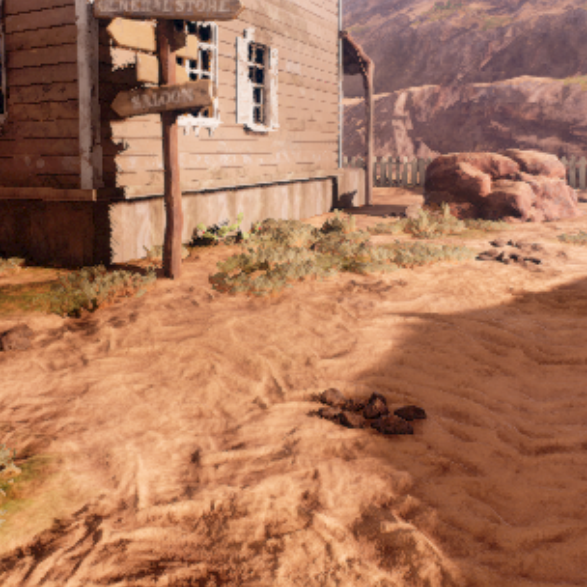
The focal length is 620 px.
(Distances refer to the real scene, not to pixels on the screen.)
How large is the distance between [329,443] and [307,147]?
9649mm

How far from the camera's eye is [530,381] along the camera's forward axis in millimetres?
4239

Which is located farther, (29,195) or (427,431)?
(29,195)

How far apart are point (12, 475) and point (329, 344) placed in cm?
242

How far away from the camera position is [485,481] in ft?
9.93

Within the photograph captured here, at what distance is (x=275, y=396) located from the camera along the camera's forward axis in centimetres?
395

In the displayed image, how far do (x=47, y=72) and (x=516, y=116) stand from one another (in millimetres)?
18121

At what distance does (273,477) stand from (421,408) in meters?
1.10

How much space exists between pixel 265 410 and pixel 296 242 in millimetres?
5202

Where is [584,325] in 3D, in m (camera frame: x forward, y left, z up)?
(5.33, -2.37, -0.22)

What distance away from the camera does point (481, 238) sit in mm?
9628

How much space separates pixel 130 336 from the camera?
4827 mm

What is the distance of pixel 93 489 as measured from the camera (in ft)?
9.30

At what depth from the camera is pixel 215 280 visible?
6.34 meters

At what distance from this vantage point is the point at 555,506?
286 cm

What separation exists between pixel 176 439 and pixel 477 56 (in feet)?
90.2

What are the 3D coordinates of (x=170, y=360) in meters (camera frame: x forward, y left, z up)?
(4.43, 0.88, -0.45)

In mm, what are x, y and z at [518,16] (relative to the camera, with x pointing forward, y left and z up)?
(29527, -10998, 13694)

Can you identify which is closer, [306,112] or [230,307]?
[230,307]

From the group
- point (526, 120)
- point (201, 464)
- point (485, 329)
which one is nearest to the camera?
point (201, 464)

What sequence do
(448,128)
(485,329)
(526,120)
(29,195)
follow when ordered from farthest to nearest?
(448,128) > (526,120) > (29,195) > (485,329)

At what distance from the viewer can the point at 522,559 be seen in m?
2.50

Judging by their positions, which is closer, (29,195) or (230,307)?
(230,307)
